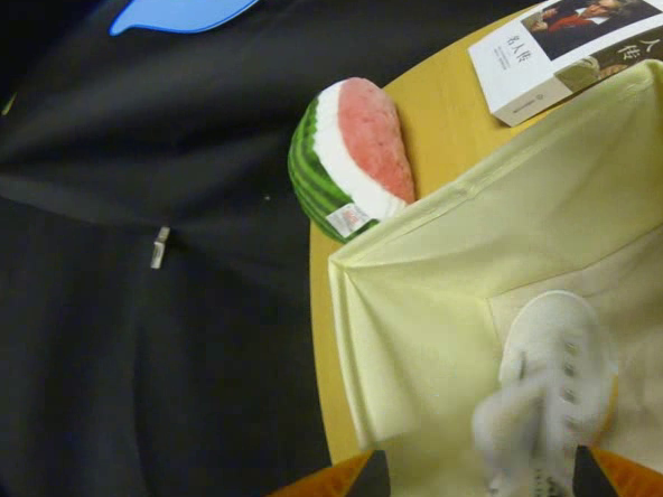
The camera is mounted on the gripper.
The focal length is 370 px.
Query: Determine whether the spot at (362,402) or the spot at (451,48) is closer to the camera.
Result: the spot at (362,402)
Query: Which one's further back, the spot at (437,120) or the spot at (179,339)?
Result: the spot at (179,339)
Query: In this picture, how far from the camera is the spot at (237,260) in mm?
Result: 888 millimetres
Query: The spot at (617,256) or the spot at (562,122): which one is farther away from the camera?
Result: the spot at (617,256)
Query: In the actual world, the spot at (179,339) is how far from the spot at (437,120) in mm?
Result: 709 millimetres
